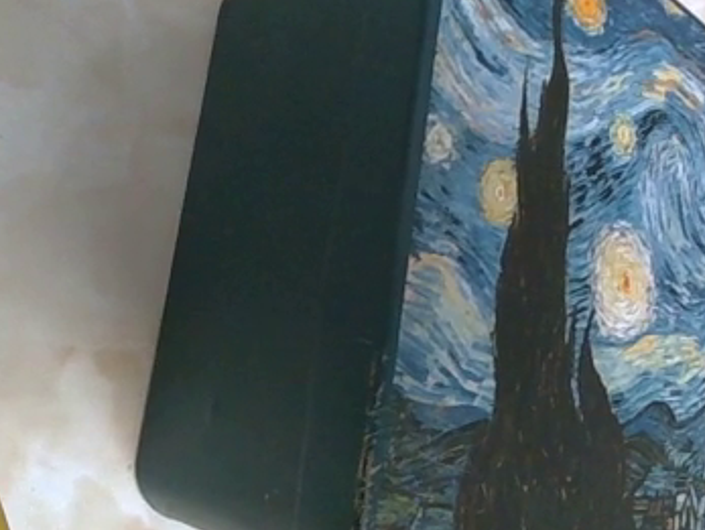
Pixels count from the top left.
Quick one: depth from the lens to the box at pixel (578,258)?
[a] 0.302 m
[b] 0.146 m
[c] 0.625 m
[b]
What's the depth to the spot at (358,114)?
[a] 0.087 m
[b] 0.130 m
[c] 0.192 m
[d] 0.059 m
[b]
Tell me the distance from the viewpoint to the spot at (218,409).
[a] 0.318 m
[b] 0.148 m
[b]
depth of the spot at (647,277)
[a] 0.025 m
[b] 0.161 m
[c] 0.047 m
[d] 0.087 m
[b]
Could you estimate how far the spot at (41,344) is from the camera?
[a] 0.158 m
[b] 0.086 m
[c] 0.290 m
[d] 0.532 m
[a]
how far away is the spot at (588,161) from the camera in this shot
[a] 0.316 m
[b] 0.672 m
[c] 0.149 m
[c]
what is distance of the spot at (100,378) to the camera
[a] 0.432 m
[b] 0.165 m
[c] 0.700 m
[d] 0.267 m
[b]
